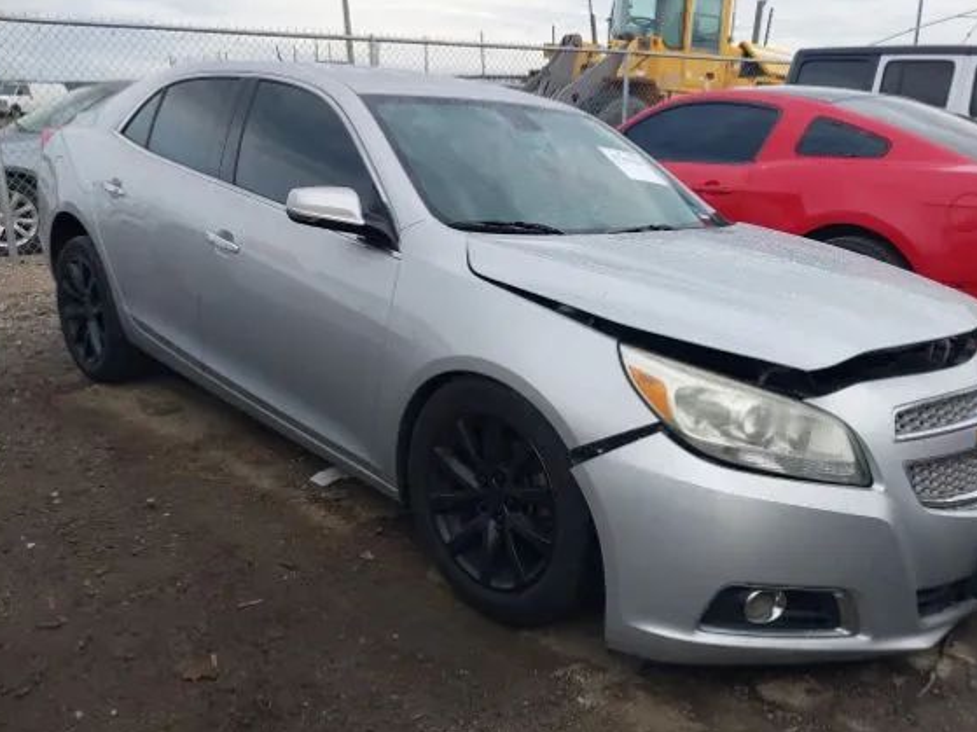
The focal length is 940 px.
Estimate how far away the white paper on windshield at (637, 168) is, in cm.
377.5
